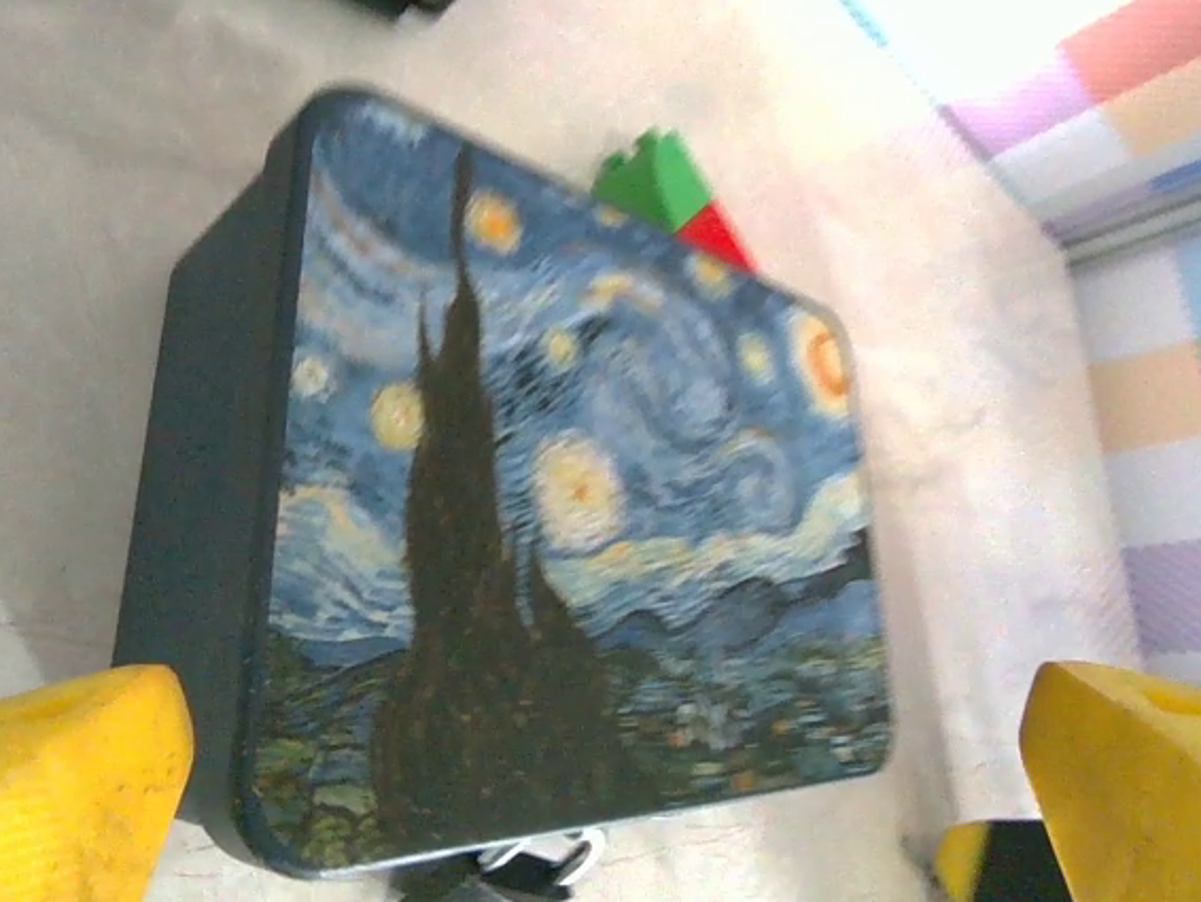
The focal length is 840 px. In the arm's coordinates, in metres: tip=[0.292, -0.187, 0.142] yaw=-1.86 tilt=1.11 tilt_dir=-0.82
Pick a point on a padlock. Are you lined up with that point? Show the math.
Padlock: at (527, 864)
Spot straight below the gripper: (382, 729)
Offset right in the image ≈ 0.068 m
Offset up in the image ≈ -0.025 m
Image right, in the arm's axes = (cos(yaw), sin(yaw)) = (cos(-1.86), sin(-1.86)) = (-0.285, -0.958)
Image up, in the arm's axes = (-sin(yaw), cos(yaw)) = (0.958, -0.285)
Move = offset right × image right + offset up × image up = 0.068 × (-0.285, -0.958) + (-0.025) × (0.958, -0.285) = (-0.043, -0.058) m
Goal = tip + move = (0.292, -0.187) + (-0.043, -0.058) = (0.249, -0.245) m
Distance to move = √((-0.043)² + (-0.058)²) = 0.072 m
Lined up (within 0.02 m)? 0.072 ≥ 0.02, so no
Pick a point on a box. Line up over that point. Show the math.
Box: at (567, 499)
Spot straight below the gripper: (382, 729)
Offset right in the image ≈ 0.034 m
Offset up in the image ≈ 0.041 m
Image right, in the arm's axes = (cos(yaw), sin(yaw)) = (cos(-1.86), sin(-1.86)) = (-0.285, -0.958)
Image up, in the arm's axes = (-sin(yaw), cos(yaw)) = (0.958, -0.285)
Move = offset right × image right + offset up × image up = 0.034 × (-0.285, -0.958) + 0.041 × (0.958, -0.285) = (0.030, -0.044) m
Goal = tip + move = (0.292, -0.187) + (0.030, -0.044) = (0.322, -0.231) m
Distance to move = √(0.030² + (-0.044)²) = 0.053 m
Lined up to begin with (within 0.02 m)? 0.053 ≥ 0.02, so no
